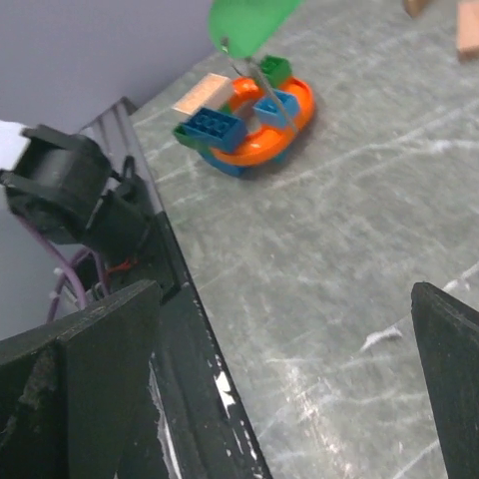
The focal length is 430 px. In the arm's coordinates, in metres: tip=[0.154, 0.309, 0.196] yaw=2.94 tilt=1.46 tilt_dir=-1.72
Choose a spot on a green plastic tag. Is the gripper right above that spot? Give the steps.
Green plastic tag: pixel (243, 22)
Where the gripper would land: (407, 402)
Error right in the picture ≈ 0.008 m (measured parallel to the ground, though from here the point appears left of the landing spot)
Error up in the picture ≈ 0.080 m
Picture right, in the arm's axes = (cos(yaw), sin(yaw)) = (cos(2.94), sin(2.94)) = (-0.980, 0.200)
Picture up, in the arm's axes = (-sin(yaw), cos(yaw)) = (-0.200, -0.980)
Move = error right * picture right + error up * picture up = 0.008 * (-0.980, 0.200) + 0.080 * (-0.200, -0.980) = (-0.024, -0.077) m
Goal = tip + move = (0.154, 0.309) + (-0.024, -0.077) = (0.130, 0.232) m
Length of the move = sqrt((-0.024)^2 + (-0.077)^2) = 0.081 m
Lined up (within 0.02 m)? 0.081 >= 0.02, so no
